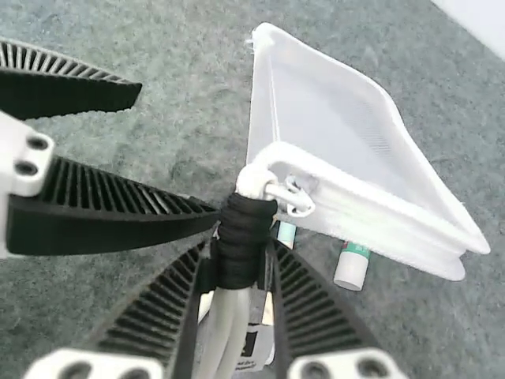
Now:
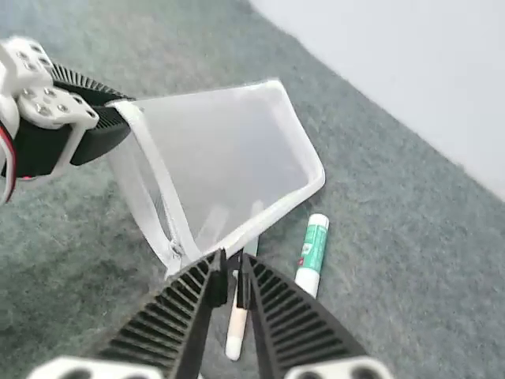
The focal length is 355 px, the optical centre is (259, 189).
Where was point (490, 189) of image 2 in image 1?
out of view
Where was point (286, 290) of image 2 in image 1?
on the gripper
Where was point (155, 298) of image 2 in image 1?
on the gripper
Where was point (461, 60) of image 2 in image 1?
out of view
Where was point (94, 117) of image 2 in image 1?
moved
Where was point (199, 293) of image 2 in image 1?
on the gripper
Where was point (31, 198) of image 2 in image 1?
hidden
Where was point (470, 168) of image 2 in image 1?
out of view
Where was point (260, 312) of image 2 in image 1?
on the gripper
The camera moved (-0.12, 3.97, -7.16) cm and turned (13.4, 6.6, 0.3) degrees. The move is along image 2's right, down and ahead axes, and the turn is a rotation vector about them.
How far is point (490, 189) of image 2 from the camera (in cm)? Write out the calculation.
Same point in image 1: out of view, so can't triangulate
Depth ≈ 51.9 cm
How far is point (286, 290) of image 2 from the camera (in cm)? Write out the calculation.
Same point in image 1: it moves with the camera, so can't triangulate
Depth ≈ 10.4 cm
